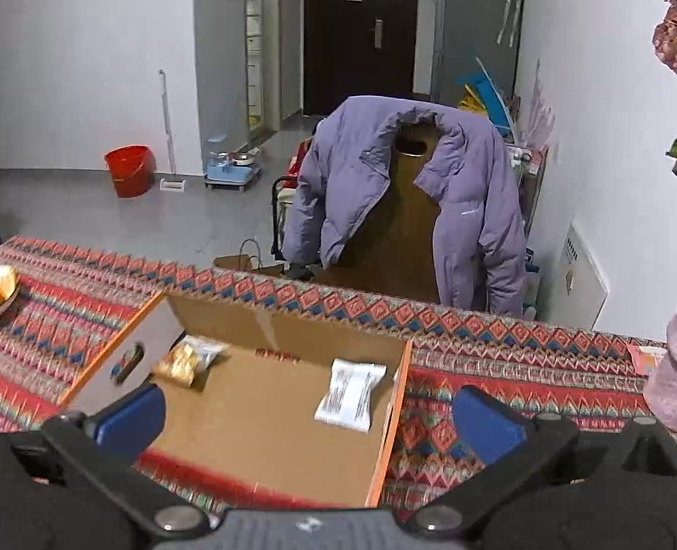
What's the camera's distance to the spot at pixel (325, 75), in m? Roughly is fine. 4.42 metres
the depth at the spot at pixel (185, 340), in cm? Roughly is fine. 56 centimetres
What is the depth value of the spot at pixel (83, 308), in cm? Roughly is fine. 62 centimetres
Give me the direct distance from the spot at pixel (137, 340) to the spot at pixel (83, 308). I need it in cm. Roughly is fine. 20 centimetres
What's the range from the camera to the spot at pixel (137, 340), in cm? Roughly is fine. 50 centimetres
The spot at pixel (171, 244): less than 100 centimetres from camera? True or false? false
